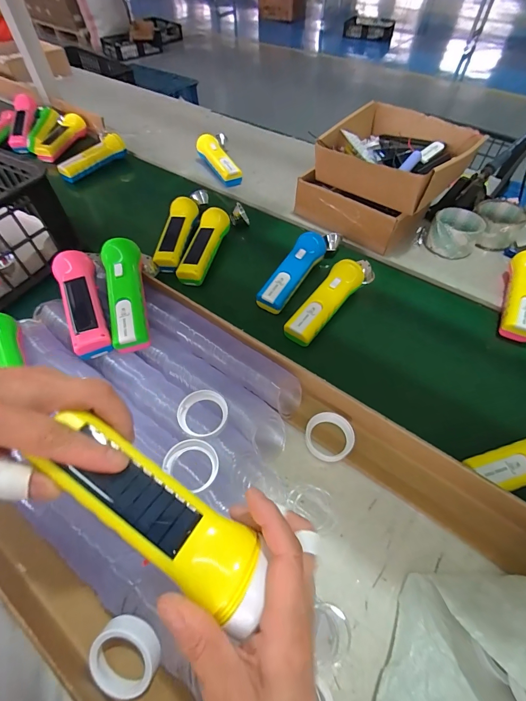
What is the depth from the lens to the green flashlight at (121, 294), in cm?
43.2
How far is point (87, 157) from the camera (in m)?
0.717
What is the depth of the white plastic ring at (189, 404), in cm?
36.7
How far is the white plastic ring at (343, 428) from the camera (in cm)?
37.7
